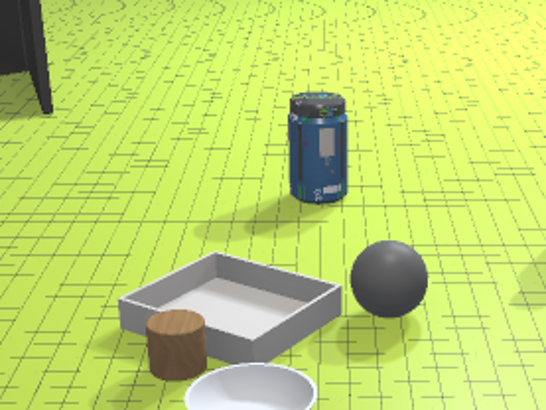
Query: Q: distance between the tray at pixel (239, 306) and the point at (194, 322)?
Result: 0.115 metres
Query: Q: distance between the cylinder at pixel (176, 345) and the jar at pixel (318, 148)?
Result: 0.401 metres
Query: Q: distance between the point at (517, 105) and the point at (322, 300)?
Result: 0.787 metres
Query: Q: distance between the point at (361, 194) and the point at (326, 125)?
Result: 0.106 metres
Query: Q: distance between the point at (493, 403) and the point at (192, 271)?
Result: 0.315 metres
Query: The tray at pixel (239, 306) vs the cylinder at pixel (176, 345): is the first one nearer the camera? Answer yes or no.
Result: no
